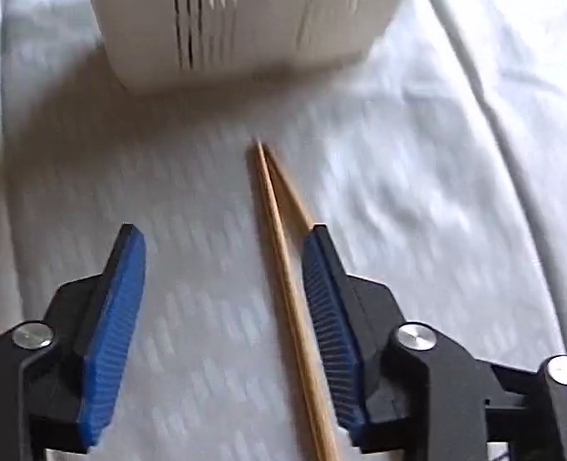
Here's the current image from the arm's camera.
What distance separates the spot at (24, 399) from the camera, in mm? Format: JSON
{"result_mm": 67}

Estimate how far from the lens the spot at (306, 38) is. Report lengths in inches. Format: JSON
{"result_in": 8.7}

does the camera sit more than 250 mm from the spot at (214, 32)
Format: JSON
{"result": false}

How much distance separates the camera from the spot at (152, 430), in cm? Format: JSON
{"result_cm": 19.9}

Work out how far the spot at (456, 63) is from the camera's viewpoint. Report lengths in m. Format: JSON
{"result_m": 0.263}

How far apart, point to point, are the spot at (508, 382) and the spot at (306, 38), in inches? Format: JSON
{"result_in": 7.1}

